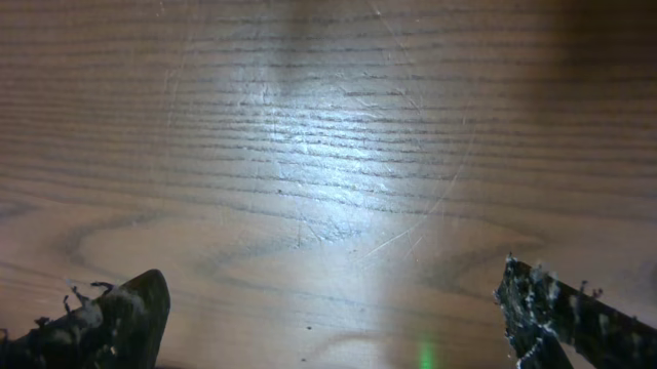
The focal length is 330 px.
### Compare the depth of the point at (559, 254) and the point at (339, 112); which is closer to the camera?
The point at (339, 112)

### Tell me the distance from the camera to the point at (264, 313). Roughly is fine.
Approx. 222 millimetres

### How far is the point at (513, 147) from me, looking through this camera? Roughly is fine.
Approx. 128 millimetres

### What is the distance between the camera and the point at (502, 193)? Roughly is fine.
Approx. 140 millimetres

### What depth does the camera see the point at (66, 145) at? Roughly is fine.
Approx. 161 millimetres

